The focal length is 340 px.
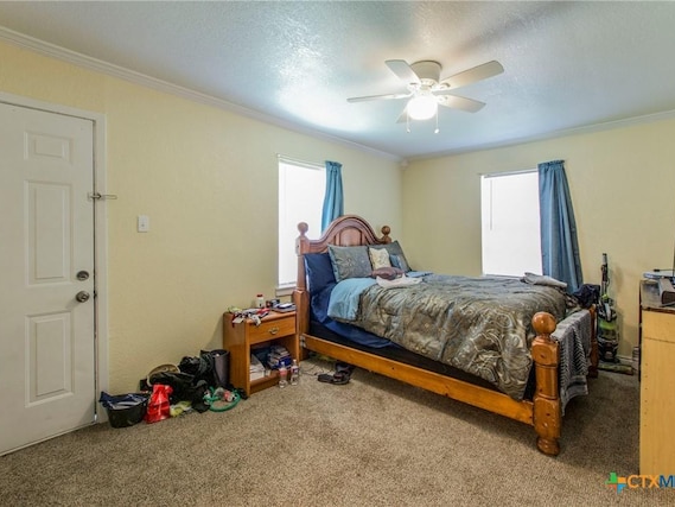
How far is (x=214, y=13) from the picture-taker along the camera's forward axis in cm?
180

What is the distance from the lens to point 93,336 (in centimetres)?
228

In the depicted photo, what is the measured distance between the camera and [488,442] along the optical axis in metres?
2.13

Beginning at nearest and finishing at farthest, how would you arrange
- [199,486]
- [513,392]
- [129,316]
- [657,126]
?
[199,486] → [513,392] → [129,316] → [657,126]

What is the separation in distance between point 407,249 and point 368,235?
3.71 ft

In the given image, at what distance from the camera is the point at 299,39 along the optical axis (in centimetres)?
203

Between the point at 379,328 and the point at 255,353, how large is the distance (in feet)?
3.86

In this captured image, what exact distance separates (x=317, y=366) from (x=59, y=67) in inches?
122

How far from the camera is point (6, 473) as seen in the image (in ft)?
5.86

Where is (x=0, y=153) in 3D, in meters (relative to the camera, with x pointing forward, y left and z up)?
(1.93, 1.99, 0.59)

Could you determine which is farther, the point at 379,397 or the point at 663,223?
the point at 663,223

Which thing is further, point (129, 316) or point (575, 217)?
point (575, 217)

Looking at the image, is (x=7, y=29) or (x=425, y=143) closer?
(x=7, y=29)

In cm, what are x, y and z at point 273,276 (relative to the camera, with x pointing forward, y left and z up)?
(345, 66, -23)

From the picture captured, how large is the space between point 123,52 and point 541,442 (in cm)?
357

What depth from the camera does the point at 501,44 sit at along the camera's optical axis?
7.02 feet

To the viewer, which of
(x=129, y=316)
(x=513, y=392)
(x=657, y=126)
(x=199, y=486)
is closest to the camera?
(x=199, y=486)

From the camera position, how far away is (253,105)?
303cm

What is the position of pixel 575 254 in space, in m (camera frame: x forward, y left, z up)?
(3.74, -2.58, -0.01)

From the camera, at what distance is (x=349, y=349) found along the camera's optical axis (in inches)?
120

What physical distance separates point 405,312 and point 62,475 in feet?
7.63

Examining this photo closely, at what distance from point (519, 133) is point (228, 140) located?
3.18m

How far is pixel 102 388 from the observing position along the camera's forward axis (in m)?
2.32
